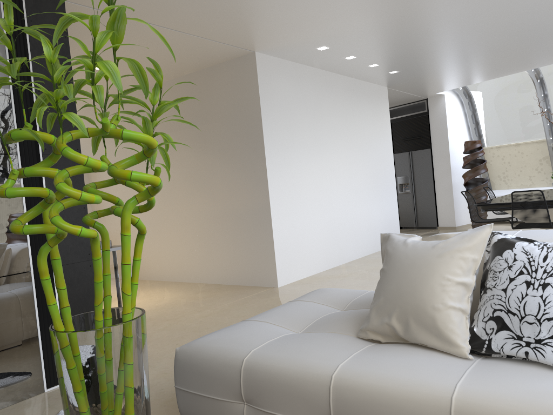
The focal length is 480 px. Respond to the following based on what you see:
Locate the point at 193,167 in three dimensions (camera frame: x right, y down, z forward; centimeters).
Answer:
(-116, -56, 666)

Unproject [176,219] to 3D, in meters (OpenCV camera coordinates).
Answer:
(-1.46, 0.17, 6.96)

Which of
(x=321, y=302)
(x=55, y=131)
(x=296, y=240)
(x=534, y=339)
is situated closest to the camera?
(x=534, y=339)

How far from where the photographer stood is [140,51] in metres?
5.40

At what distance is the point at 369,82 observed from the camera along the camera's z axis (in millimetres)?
8263

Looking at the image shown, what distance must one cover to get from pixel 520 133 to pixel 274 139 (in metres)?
6.76

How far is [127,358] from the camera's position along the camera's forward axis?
1.01m

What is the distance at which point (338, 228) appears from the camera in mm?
7167

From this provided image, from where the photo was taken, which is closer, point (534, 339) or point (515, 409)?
point (515, 409)

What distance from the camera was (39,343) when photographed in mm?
3186

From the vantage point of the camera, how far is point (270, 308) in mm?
4904

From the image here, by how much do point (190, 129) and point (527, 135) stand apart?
741 cm

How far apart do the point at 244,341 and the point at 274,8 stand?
336 cm

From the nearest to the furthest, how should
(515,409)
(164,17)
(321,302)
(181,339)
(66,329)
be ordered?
(66,329) < (515,409) < (321,302) < (181,339) < (164,17)

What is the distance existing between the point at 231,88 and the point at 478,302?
4670mm

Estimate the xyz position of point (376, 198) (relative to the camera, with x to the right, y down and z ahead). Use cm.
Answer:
(172, -15, 823)

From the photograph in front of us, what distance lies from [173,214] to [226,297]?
1.90 m

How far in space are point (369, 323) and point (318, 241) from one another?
455 cm

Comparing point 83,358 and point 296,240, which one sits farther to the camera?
point 296,240

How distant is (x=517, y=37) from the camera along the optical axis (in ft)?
20.8

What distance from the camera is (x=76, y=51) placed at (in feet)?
17.0

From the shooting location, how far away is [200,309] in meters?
5.16

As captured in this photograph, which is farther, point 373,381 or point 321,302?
point 321,302
